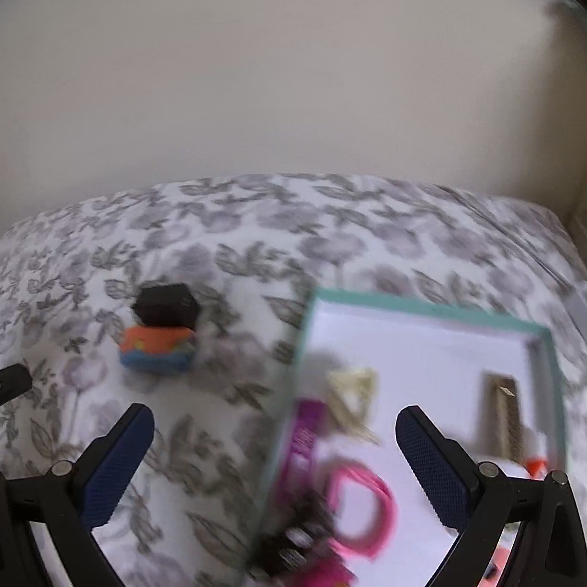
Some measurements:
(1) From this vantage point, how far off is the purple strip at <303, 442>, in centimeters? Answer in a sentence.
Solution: From the lens, the purple strip at <303, 442> is about 18.8 centimeters away.
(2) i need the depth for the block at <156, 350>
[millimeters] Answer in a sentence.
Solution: In this image, the depth of the block at <156, 350> is roughly 238 millimeters.
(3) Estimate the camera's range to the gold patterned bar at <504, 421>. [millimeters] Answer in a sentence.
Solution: Seen from the camera, the gold patterned bar at <504, 421> lies at a depth of 157 millimeters.
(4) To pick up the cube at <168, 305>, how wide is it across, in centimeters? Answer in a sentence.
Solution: Measured across, the cube at <168, 305> comes to 3.9 centimeters.
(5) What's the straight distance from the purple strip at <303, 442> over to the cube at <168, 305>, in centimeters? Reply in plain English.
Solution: Straight-line distance, the purple strip at <303, 442> to the cube at <168, 305>: 15.3 centimeters.
